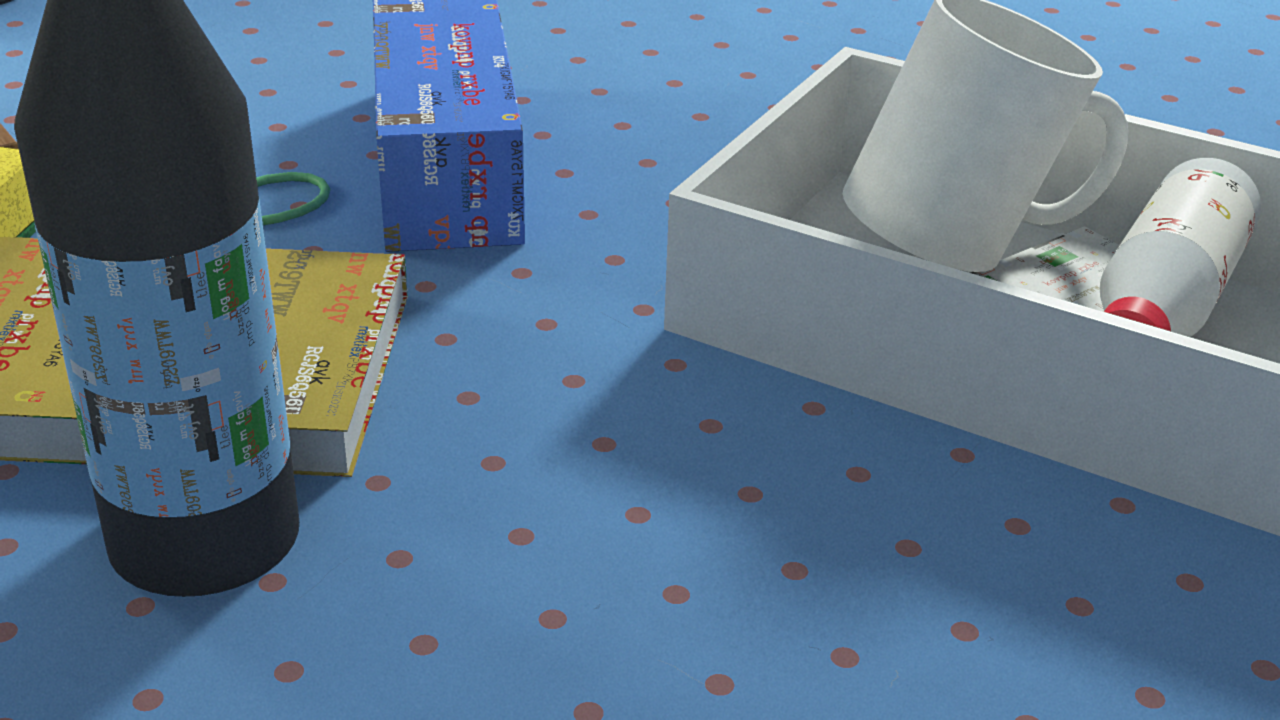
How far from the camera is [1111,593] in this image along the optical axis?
2.052 ft

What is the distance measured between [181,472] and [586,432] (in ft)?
0.63

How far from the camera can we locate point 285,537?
0.63m

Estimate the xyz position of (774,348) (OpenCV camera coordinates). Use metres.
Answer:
(0.063, -0.005, 0.744)

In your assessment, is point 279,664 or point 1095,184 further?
point 1095,184

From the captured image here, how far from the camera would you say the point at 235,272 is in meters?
0.55

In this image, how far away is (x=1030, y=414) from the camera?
27.15 inches

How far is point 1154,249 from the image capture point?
69.8 cm

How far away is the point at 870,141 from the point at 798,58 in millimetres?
298

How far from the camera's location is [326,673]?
0.58m

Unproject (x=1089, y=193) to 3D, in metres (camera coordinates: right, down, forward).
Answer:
(0.220, -0.082, 0.777)

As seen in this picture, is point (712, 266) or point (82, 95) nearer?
point (82, 95)

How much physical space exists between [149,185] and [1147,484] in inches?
16.68

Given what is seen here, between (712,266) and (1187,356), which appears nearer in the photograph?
(1187,356)

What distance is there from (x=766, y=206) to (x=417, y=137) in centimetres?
18.2

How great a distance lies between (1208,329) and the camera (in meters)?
0.78

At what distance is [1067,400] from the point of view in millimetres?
677
